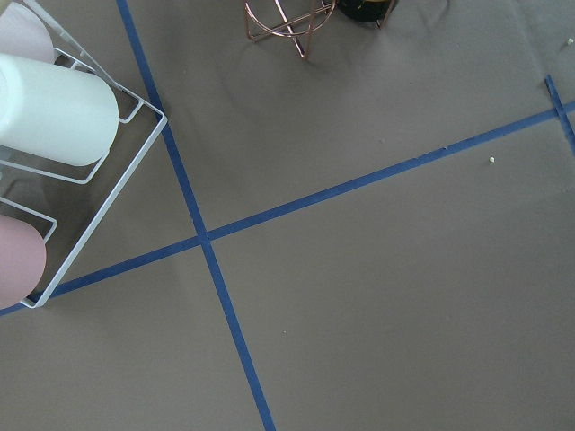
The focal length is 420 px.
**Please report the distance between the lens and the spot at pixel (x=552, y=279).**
43.5 cm

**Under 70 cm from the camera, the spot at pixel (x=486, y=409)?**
yep

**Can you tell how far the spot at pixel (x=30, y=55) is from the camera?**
33.2 cm

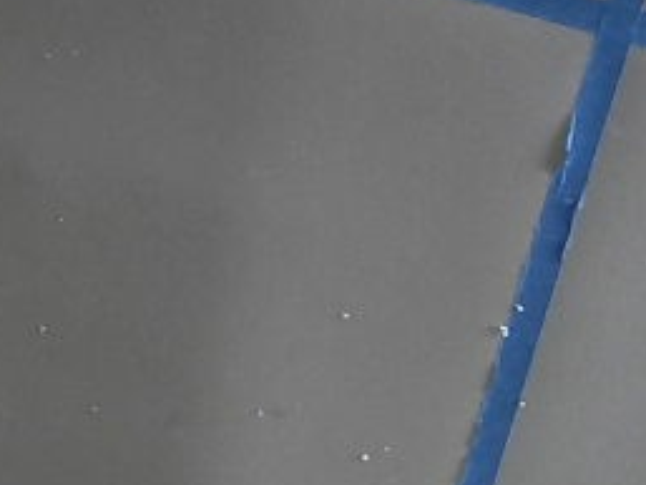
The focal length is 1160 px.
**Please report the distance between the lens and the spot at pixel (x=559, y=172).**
34.6 cm

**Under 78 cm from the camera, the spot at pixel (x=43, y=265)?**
yep

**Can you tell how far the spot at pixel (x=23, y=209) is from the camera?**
34.6 cm

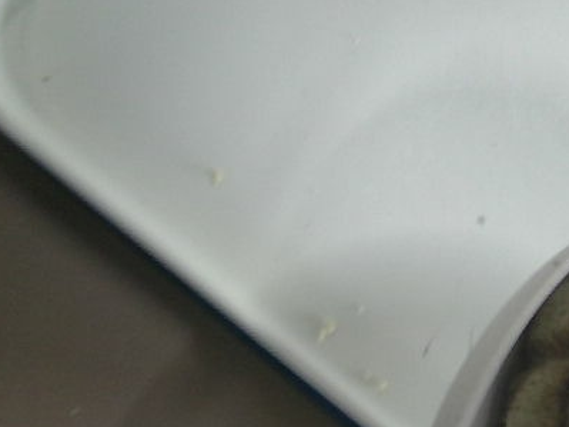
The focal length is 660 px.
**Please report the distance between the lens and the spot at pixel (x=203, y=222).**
19.7 cm

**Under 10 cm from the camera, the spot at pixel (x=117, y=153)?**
nope

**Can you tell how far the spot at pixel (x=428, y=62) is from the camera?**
23.0 cm

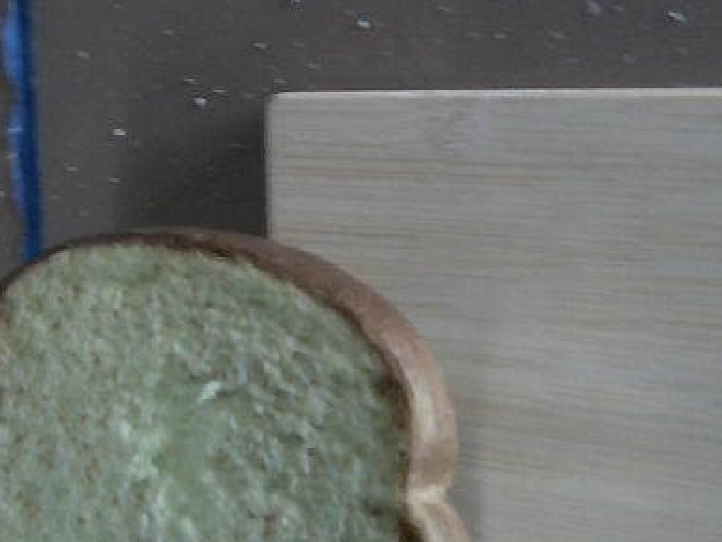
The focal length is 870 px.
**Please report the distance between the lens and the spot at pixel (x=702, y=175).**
19.3 cm

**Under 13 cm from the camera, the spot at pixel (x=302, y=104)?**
nope

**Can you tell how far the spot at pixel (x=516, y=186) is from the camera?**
20.6 cm

